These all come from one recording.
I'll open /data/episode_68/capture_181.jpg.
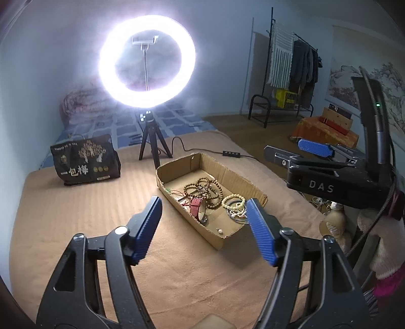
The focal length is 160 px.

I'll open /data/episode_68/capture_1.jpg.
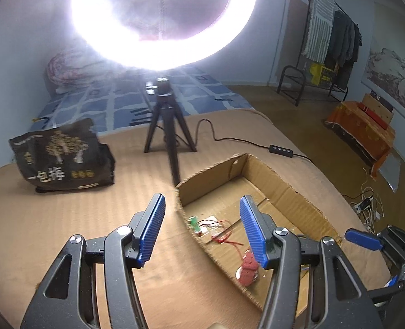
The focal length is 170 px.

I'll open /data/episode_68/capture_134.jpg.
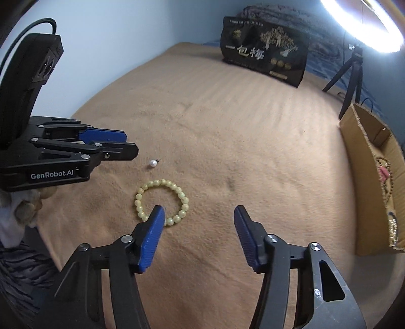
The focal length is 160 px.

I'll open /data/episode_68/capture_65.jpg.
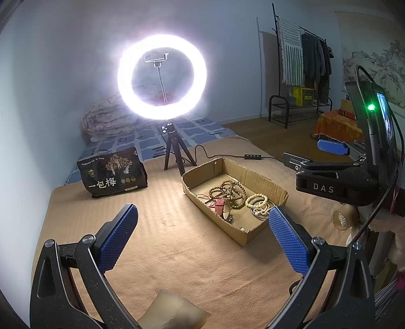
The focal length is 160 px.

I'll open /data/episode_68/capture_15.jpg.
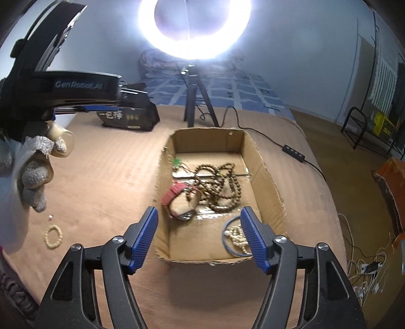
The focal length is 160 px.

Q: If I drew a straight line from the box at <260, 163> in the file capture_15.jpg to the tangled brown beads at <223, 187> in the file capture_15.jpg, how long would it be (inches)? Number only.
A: 3
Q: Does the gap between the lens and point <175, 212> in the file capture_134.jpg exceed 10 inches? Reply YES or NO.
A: NO.
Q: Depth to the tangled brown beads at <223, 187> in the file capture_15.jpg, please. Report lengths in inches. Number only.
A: 11
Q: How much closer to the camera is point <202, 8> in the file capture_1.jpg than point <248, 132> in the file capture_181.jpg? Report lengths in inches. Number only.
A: 60
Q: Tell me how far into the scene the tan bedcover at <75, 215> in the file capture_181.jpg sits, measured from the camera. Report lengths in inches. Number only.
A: 12
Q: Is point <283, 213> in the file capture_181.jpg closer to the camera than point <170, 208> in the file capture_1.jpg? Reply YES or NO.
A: NO.
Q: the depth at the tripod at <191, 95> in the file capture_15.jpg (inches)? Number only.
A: 14
